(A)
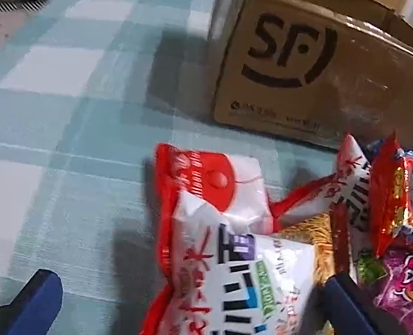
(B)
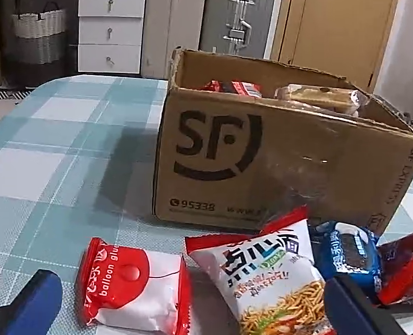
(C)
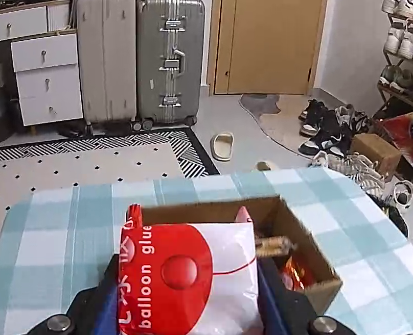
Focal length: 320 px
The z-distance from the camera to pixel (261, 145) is two hundred eighteen centimetres.
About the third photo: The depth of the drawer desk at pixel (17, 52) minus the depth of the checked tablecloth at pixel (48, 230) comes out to one hundred eight centimetres.
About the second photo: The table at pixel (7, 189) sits twenty-five centimetres from the camera.
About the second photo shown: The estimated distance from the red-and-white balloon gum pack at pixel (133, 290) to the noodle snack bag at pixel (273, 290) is nine centimetres.
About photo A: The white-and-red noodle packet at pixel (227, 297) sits thirteen centimetres from the camera.
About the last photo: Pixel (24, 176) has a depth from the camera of one hundred fifty-nine centimetres.
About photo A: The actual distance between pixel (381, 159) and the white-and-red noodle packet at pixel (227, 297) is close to thirteen centimetres.
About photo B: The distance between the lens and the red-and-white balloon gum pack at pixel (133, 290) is eighteen centimetres.
